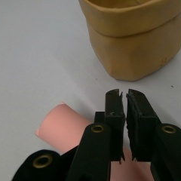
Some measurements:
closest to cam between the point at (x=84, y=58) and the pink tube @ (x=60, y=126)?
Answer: The pink tube @ (x=60, y=126).
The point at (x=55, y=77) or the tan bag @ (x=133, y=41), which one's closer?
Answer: The nearer one is the tan bag @ (x=133, y=41).
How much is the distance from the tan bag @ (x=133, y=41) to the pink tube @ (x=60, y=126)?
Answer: The distance is about 7.5 centimeters.
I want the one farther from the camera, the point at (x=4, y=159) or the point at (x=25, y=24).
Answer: the point at (x=25, y=24)
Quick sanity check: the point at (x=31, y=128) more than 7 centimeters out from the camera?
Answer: yes
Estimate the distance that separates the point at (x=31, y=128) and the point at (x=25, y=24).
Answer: That's roughly 14.7 centimeters.
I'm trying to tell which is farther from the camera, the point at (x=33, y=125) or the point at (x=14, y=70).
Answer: I'd go with the point at (x=14, y=70).
